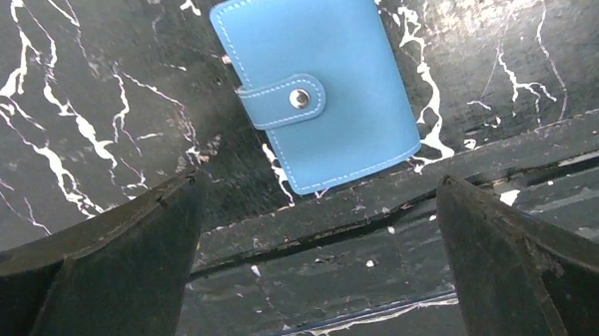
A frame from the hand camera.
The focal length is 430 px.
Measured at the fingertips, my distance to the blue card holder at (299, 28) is 8 cm.
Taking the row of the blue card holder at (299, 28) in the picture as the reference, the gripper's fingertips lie below it.
